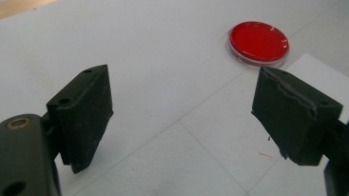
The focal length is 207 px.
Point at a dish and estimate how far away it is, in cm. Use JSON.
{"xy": [259, 42], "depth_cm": 26.9}
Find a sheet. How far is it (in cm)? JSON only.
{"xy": [338, 87], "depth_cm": 24.6}
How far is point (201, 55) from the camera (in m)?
0.270
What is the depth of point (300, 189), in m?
0.179
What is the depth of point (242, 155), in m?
0.195
